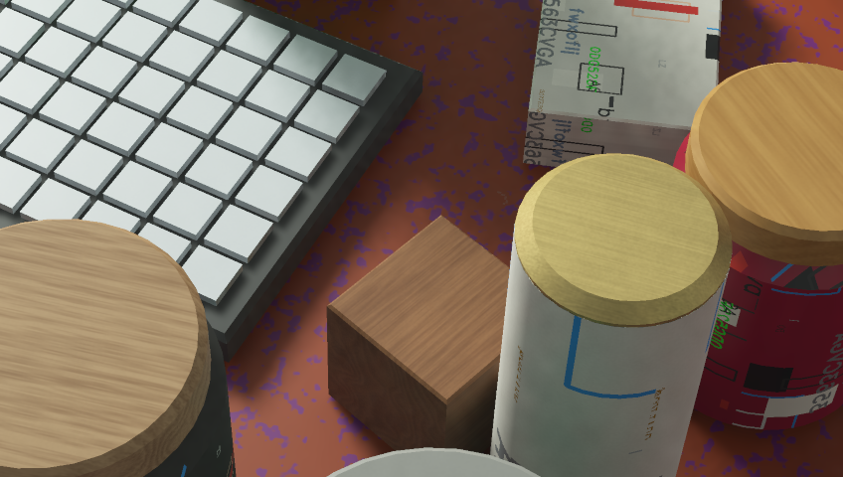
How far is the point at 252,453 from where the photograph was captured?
569 millimetres

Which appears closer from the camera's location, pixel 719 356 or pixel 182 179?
pixel 719 356

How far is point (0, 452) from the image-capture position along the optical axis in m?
0.395

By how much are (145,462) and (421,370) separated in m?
0.141

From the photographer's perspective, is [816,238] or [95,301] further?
[816,238]

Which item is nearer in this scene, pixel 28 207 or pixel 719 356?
pixel 719 356

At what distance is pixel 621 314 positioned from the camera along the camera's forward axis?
442mm

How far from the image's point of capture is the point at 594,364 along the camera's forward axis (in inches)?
17.99

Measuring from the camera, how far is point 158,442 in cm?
40.3

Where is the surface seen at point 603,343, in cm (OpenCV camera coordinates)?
(4.3, 2.5, 45.0)

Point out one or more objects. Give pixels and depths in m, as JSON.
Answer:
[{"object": "can", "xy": [607, 318], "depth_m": 0.443}]

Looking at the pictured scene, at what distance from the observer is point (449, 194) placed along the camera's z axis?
634mm

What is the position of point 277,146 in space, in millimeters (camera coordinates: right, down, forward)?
(-47, -30, 622)

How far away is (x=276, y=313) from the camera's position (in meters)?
0.602

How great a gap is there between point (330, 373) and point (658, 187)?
148 mm

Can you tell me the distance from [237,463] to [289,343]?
1.82 inches

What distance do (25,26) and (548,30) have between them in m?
0.180

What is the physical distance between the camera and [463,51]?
675 millimetres
